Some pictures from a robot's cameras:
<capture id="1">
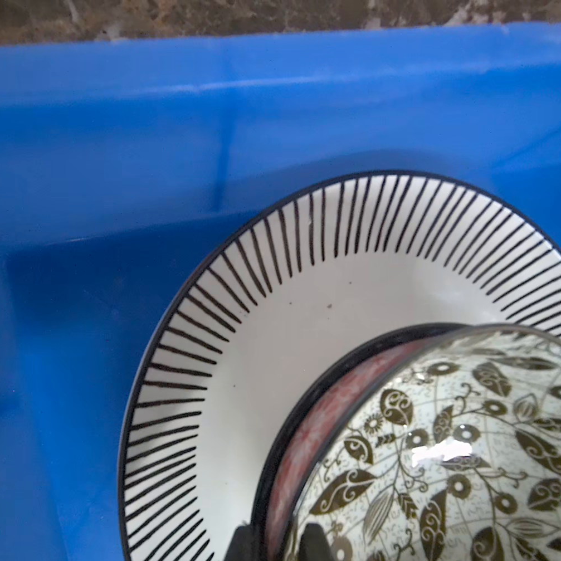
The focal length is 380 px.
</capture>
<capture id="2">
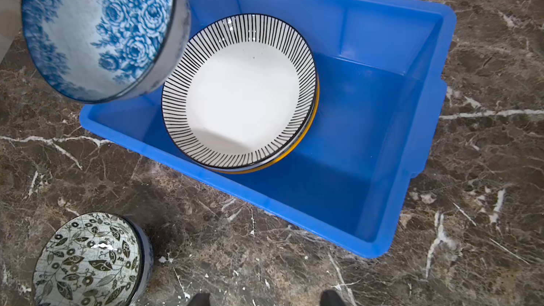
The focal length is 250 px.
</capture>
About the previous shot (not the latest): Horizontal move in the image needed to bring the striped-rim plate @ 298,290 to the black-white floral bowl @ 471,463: right.
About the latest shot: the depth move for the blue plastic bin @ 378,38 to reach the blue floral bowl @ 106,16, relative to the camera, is closer
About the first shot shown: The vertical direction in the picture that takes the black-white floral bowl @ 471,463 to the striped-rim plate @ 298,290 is up.
